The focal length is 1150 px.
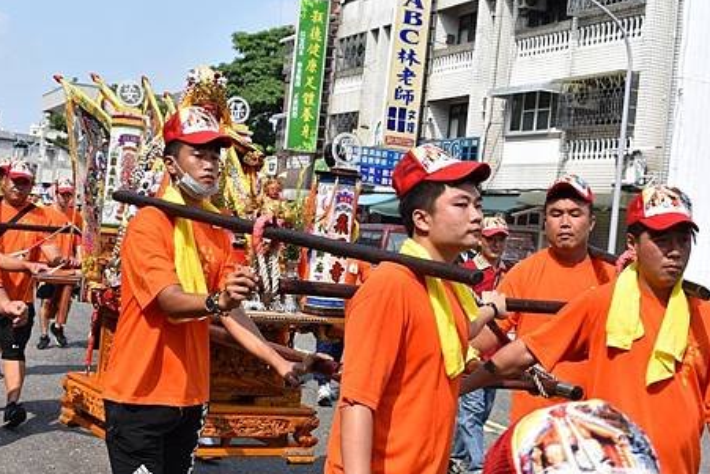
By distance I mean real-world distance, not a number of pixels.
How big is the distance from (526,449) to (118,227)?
6.49 meters

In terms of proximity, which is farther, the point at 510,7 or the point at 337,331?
the point at 510,7

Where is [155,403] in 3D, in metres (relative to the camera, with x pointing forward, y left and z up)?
(4.61, 0.79, -0.66)

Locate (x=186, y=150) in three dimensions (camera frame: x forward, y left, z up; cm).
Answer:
(480, 70, 36)

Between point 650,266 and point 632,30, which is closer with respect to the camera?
point 650,266

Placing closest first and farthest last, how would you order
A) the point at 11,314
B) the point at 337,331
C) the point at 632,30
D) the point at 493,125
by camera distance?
the point at 11,314 < the point at 337,331 < the point at 632,30 < the point at 493,125

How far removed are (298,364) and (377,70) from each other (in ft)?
116

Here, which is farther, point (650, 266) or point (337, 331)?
point (337, 331)

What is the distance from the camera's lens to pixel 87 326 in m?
16.8

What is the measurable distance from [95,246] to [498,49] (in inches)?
984

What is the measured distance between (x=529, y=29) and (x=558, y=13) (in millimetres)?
850

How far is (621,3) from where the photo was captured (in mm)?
26261

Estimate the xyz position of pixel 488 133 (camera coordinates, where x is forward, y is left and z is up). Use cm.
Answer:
(3172, -370, 287)

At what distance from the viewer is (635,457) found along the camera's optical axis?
65.0 inches

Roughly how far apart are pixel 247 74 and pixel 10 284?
42469 millimetres

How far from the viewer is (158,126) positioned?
25.6 ft

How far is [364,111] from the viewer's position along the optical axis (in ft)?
130

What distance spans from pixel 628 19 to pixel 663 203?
76.3 ft

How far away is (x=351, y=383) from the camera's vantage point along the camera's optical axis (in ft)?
11.0

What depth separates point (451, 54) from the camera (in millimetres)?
34313

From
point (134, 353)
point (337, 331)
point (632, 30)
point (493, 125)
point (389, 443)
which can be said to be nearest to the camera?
point (389, 443)

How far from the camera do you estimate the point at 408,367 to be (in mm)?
3481

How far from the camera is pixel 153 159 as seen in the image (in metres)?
7.05
